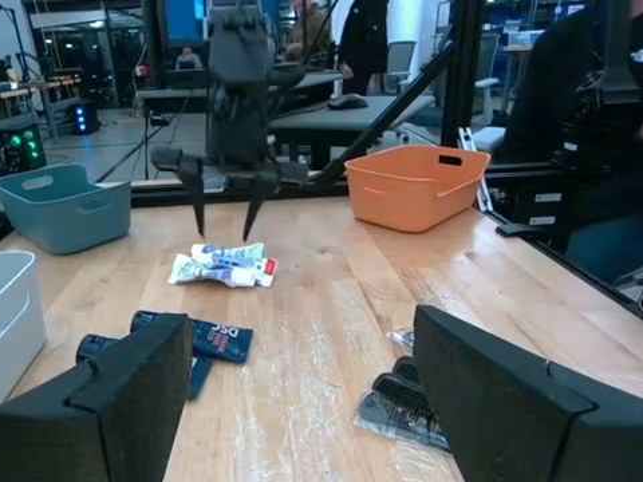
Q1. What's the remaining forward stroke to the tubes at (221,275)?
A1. 339 millimetres

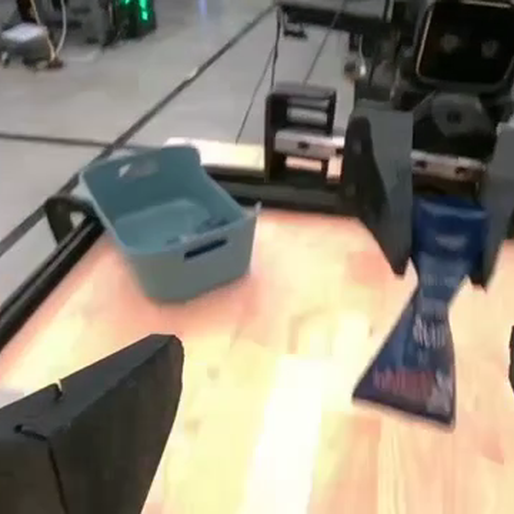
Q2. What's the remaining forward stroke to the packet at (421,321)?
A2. 62 millimetres

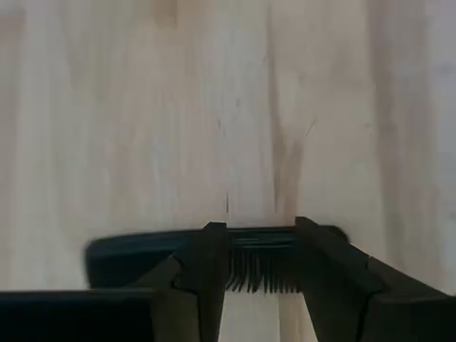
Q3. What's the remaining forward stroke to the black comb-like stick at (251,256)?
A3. 25 millimetres

